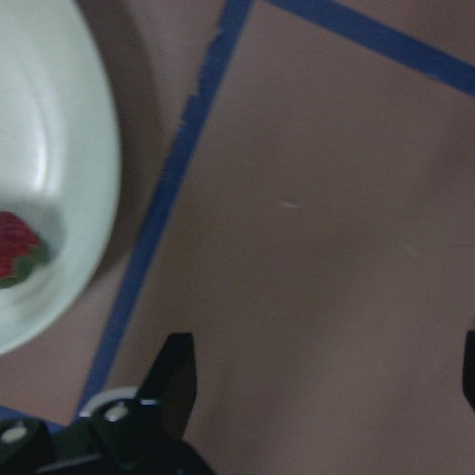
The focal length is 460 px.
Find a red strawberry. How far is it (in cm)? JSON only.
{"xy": [6, 249], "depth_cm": 18.1}
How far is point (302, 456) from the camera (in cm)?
24.4
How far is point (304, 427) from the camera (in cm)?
23.8
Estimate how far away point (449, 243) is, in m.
0.200
